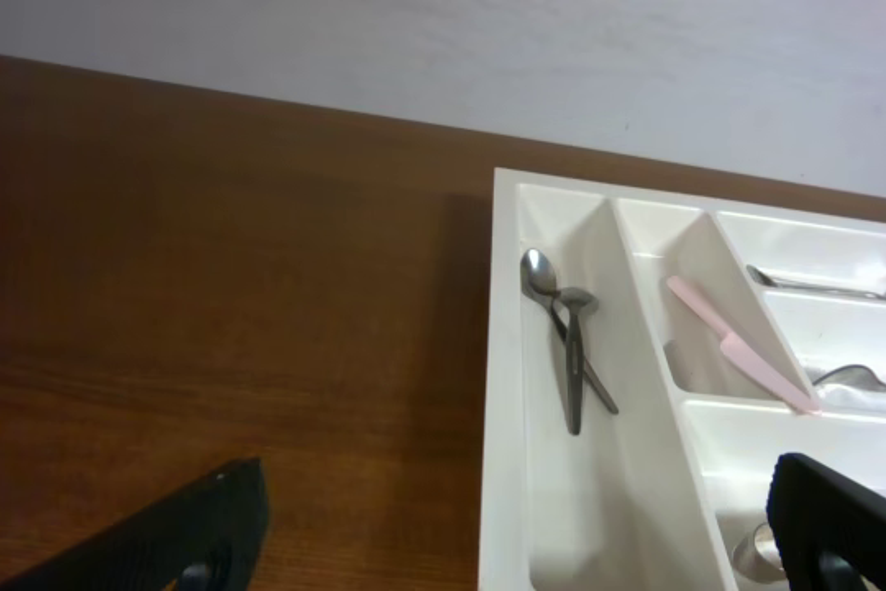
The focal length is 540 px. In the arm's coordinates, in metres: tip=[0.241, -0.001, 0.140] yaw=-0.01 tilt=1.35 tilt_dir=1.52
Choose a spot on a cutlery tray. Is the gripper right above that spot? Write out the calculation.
Cutlery tray: at (624, 506)
Spot straight below the gripper: below the image
Error right in the image: about 0.080 m
Error up in the image: about 0.091 m
Image right, in the arm's axes = (cos(yaw), sin(yaw)) = (cos(-0.01), sin(-0.01)) = (1.000, -0.010)
Image up, in the arm's axes = (-sin(yaw), cos(yaw)) = (0.010, 1.000)
Move = error right * image right + error up * image up = 0.080 * (1.000, -0.010) + 0.091 * (0.010, 1.000) = (0.081, 0.090) m
Goal = tip + move = (0.241, -0.001) + (0.081, 0.090) = (0.322, 0.089) m
Length of the move = sqrt(0.081^2 + 0.090^2) = 0.121 m
Lined up (within 0.02 m)? 0.121 >= 0.02, so no
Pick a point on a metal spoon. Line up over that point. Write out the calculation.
Metal spoon: at (537, 268)
Spot straight below the gripper: below the image
Error right in the image: about 0.034 m
Error up in the image: about 0.261 m
Image right, in the arm's axes = (cos(yaw), sin(yaw)) = (cos(-0.01), sin(-0.01)) = (1.000, -0.010)
Image up, in the arm's axes = (-sin(yaw), cos(yaw)) = (0.010, 1.000)
Move = error right * image right + error up * image up = 0.034 * (1.000, -0.010) + 0.261 * (0.010, 1.000) = (0.037, 0.261) m
Goal = tip + move = (0.241, -0.001) + (0.037, 0.261) = (0.278, 0.260) m
Length of the move = sqrt(0.037^2 + 0.261^2) = 0.264 m
Lined up before moving (within 0.02 m)? 0.264 >= 0.02, so no
